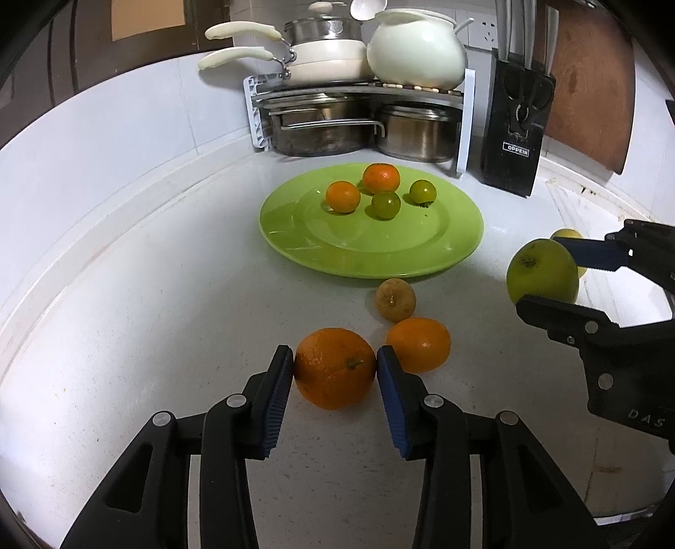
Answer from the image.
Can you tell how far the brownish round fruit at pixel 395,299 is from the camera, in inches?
around 6.0 inches
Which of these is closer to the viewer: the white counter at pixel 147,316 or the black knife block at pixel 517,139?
the white counter
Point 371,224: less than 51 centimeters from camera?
yes
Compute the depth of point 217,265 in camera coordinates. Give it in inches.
around 8.7 inches
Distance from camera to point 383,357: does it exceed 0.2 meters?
no
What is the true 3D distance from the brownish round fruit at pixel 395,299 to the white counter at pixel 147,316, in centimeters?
around 20.0 centimeters
